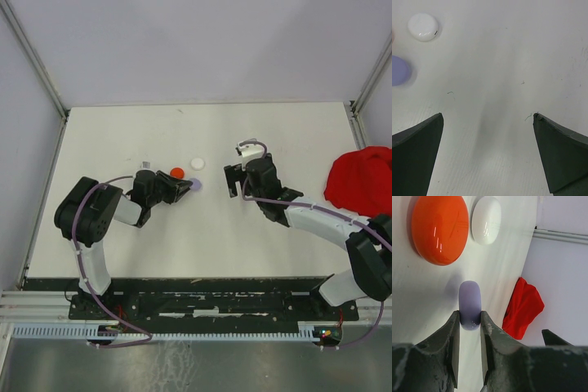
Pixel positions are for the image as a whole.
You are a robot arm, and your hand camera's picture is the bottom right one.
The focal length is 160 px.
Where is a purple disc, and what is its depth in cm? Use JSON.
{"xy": [470, 302], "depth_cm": 13.5}
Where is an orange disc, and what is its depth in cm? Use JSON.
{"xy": [438, 228], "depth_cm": 8.7}
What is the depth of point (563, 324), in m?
0.70
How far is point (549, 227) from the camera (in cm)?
71.8
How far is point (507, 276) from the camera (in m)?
0.42
